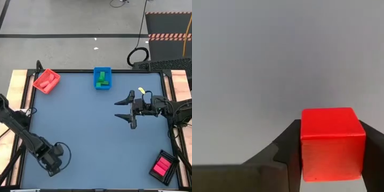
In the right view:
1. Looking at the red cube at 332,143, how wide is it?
0.030 metres.
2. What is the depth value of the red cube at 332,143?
0.076 metres.
